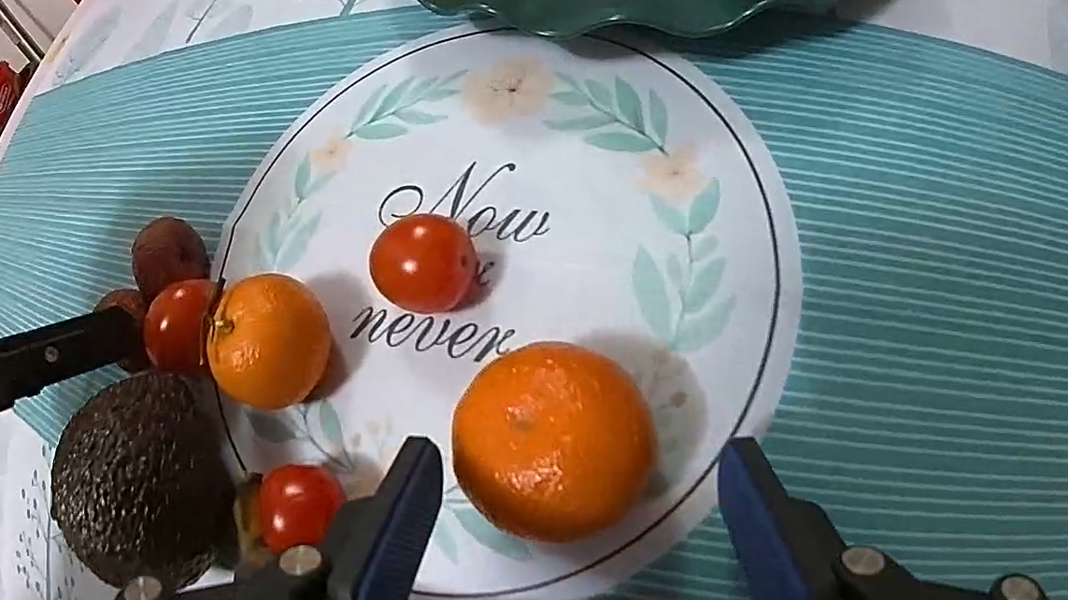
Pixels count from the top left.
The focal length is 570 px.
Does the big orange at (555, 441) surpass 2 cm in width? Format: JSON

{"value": true}

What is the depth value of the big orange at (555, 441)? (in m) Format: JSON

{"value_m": 0.110}

